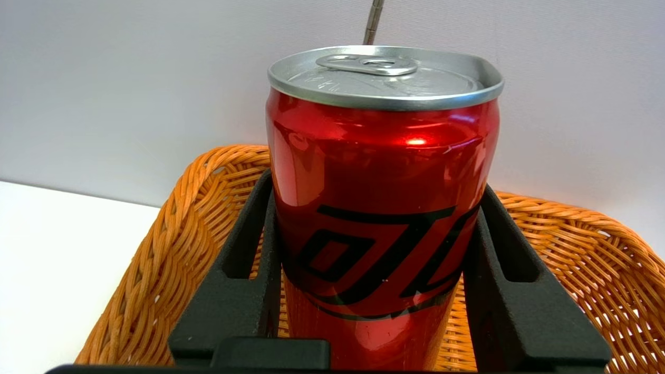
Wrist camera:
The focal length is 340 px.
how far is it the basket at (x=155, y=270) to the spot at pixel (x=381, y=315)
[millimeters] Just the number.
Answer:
115
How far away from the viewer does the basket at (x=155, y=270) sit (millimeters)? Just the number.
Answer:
158
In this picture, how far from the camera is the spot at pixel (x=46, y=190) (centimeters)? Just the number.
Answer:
27.6
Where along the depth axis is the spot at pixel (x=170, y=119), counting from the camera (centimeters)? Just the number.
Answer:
21.4
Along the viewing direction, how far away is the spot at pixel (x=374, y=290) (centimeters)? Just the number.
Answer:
9.0
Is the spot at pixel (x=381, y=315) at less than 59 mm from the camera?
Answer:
nope
